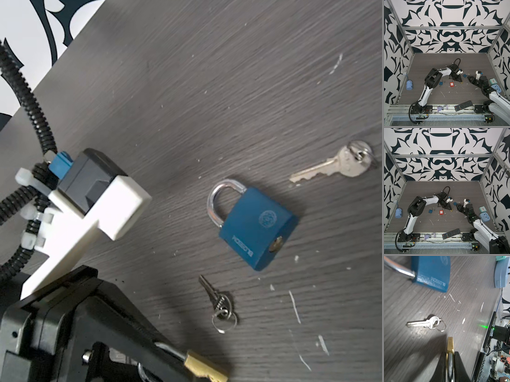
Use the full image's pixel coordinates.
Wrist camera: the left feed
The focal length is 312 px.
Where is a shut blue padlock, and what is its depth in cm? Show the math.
Position in the image: (256, 226)
Edge pixels: (228, 245), (264, 194)
Span in pixels = √((264 − 228)² + (245 − 194)²) = 62 px
Physical span ≈ 3.7 cm
Depth = focal length × physical span ÷ span in pixels = 312 × 3.7 ÷ 62 = 18.6 cm
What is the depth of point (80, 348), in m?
0.175
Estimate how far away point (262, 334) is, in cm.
18.3
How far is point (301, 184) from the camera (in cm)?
18.7
